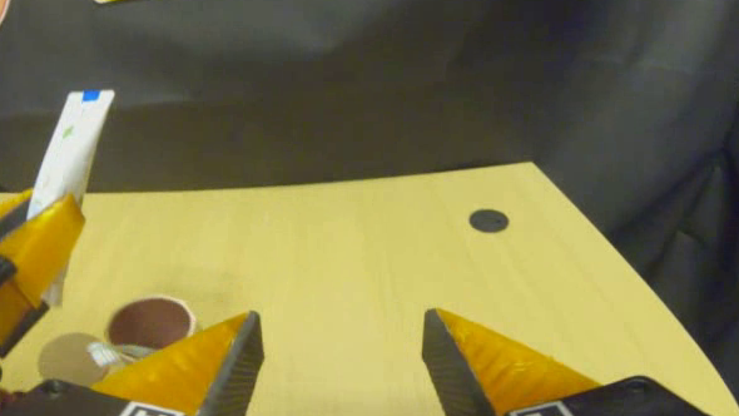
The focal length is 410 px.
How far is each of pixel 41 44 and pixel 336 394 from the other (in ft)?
2.092

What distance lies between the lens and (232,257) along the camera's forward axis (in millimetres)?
445

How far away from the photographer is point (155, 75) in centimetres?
45.3

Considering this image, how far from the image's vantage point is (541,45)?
17.98 inches

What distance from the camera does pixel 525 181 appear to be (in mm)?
558

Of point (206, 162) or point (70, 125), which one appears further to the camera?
point (206, 162)

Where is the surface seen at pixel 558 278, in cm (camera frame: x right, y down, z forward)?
(20.1, 9.3, 39.5)

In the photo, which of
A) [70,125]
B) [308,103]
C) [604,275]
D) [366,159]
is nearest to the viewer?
[70,125]

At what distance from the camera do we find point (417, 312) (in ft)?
1.231

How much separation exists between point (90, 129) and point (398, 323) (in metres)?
0.318

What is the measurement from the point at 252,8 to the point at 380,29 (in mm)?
162

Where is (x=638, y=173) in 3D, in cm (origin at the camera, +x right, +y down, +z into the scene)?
(46.3, -4.4, 57.9)

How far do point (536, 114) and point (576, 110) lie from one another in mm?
67

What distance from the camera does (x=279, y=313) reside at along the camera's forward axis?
375 mm

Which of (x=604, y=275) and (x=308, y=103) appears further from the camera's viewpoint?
(x=308, y=103)

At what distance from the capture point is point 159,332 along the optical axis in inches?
11.28

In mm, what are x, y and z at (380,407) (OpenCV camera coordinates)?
(11, 184, 287)

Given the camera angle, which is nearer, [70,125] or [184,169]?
[70,125]

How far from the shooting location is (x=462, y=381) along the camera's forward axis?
10.6 cm

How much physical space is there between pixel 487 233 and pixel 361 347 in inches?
8.62

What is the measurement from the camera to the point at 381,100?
0.502 meters

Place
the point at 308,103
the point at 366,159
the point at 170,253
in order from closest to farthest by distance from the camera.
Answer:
the point at 170,253
the point at 308,103
the point at 366,159

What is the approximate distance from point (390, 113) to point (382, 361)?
349 millimetres
